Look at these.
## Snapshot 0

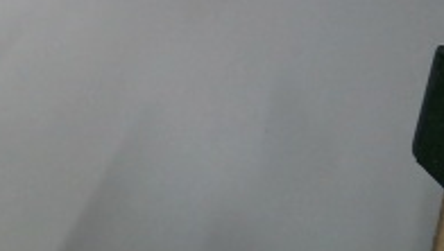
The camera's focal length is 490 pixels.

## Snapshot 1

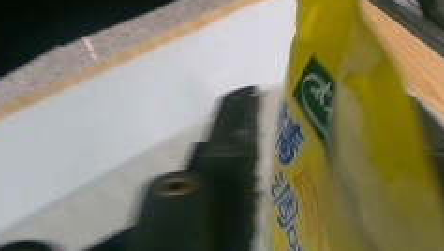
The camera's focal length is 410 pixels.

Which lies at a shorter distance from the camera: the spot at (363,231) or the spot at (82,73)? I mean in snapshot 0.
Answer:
The spot at (363,231), I think.
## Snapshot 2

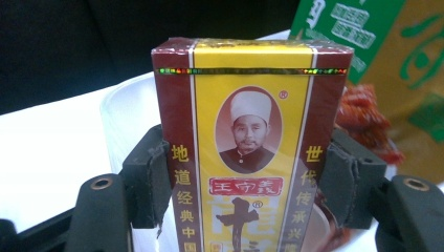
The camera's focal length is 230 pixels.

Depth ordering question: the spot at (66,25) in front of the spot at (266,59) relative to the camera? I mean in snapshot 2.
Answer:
No.
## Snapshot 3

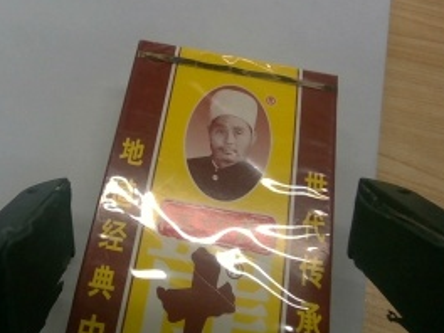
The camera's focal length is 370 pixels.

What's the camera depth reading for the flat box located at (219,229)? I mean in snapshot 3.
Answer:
Approximately 8.9 centimetres.
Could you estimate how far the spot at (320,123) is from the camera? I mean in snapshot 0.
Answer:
15.7 centimetres from the camera.
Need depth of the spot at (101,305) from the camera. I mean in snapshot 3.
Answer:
Approximately 7.9 centimetres.
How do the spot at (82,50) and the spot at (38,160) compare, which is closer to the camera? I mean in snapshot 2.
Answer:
The spot at (38,160), by the look of it.
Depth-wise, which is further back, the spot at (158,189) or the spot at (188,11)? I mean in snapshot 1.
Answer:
The spot at (188,11) is more distant.
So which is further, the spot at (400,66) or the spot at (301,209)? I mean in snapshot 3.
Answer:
The spot at (400,66) is the farther one.
